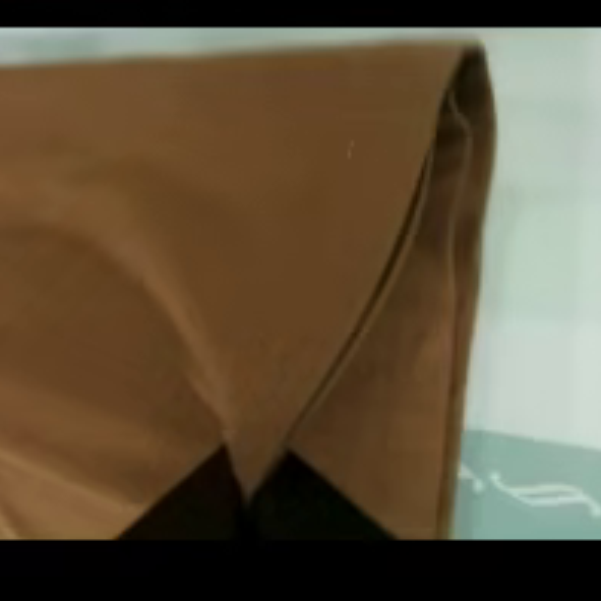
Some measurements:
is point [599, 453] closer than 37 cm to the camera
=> yes
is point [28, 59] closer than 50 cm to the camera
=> yes
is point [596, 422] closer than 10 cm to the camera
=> no
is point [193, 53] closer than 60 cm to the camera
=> yes
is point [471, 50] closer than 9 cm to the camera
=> no
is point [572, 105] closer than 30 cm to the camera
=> yes
